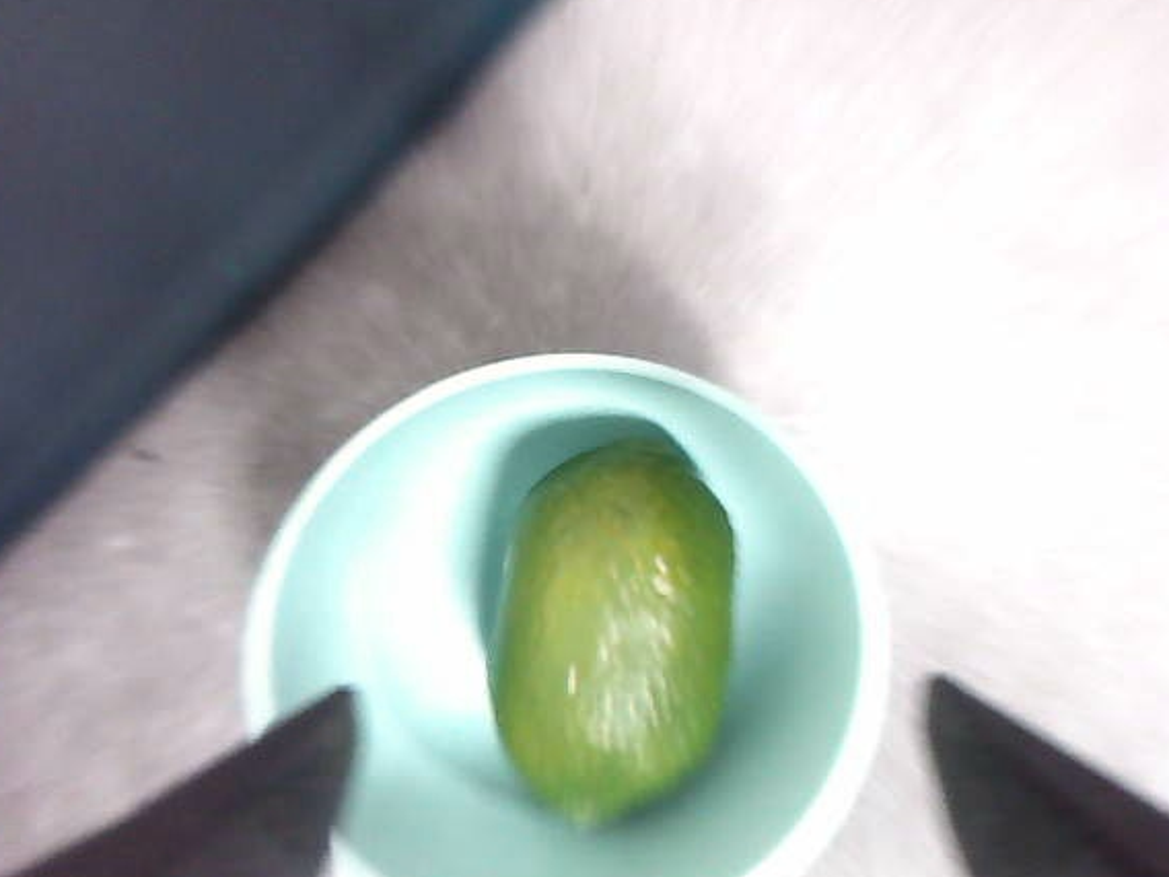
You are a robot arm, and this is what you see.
Looking through the camera, the avocado at column 618, row 581 is about 0.188 m away.
The avocado at column 618, row 581 is roughly 0.050 m across.
Judging from the image, the avocado at column 618, row 581 is about 0.082 m long.
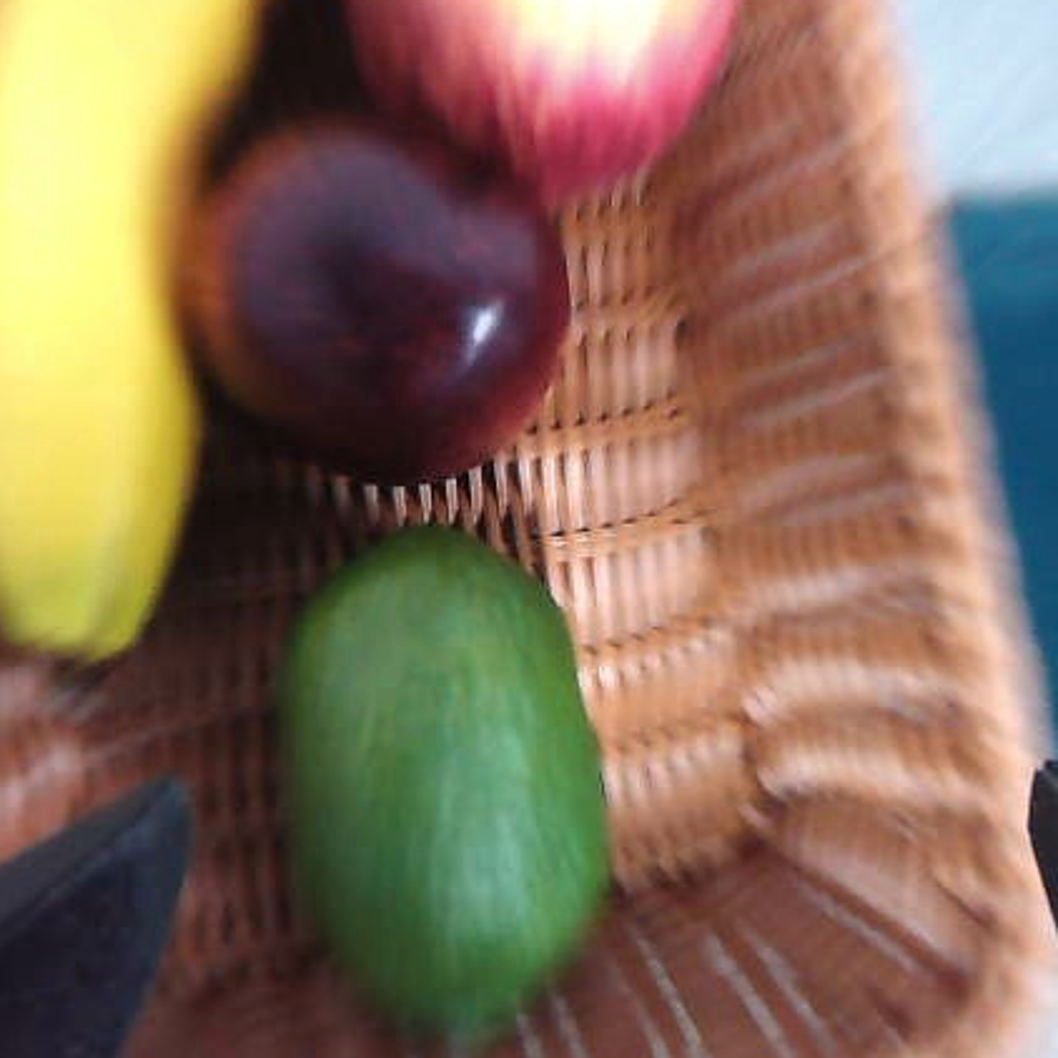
Looking through the camera, the brown wicker basket at column 750, row 502 is about 0.242 m away.
